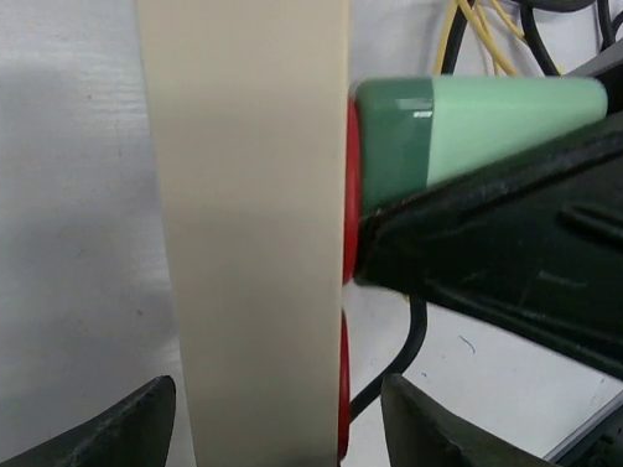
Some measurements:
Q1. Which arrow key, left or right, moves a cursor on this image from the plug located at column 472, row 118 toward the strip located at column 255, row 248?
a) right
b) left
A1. b

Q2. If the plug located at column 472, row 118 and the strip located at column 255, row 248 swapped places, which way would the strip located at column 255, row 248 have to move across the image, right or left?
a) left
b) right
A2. b

